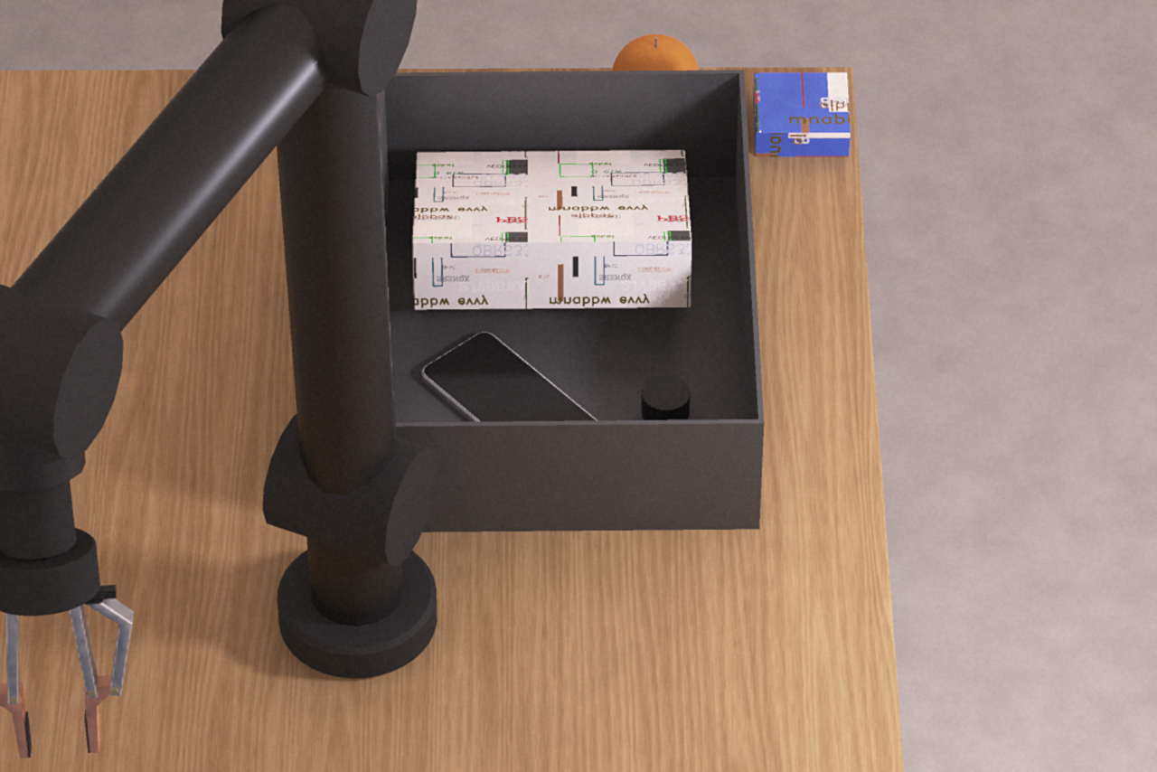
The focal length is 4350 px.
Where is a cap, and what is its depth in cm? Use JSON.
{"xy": [665, 399], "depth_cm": 344.3}
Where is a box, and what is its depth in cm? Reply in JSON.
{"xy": [801, 115], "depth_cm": 366.8}
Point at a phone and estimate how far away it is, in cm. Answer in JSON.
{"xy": [497, 385], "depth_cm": 347.4}
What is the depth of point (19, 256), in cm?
359.2
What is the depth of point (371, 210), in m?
2.971
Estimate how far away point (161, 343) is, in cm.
352.2
